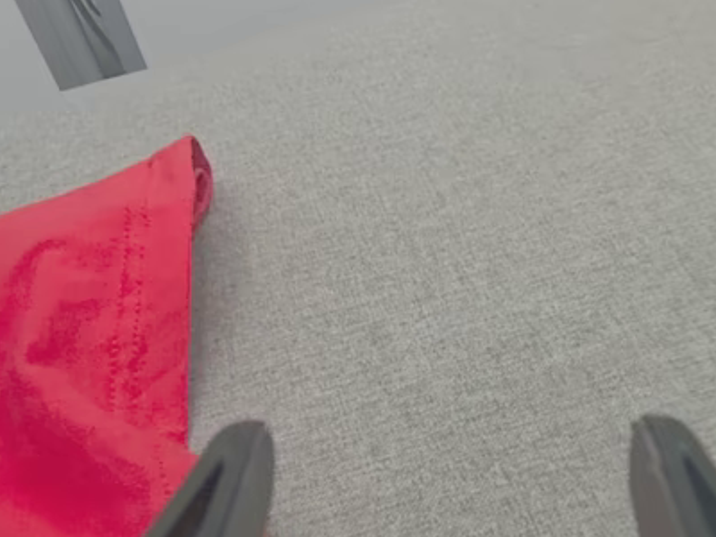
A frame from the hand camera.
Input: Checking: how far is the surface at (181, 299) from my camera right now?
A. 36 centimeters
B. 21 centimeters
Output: B.
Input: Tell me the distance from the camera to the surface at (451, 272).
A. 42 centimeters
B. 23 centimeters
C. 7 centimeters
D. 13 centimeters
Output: B.
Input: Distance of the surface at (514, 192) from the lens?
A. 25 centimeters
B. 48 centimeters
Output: A.
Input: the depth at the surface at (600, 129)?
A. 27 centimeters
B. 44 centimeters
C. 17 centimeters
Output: A.
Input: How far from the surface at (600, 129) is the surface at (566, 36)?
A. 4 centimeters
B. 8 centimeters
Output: B.
